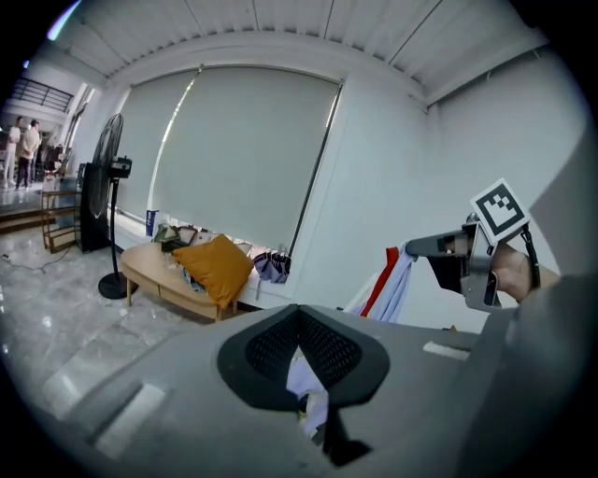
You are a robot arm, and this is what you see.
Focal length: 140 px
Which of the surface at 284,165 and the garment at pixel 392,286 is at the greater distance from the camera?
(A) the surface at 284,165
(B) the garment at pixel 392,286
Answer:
A
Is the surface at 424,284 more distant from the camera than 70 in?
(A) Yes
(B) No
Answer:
B
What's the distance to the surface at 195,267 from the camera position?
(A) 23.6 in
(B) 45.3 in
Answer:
A
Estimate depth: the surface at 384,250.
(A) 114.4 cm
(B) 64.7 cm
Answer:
A
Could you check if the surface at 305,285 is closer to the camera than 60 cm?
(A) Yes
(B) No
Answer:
B
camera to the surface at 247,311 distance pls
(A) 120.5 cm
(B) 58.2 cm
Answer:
A
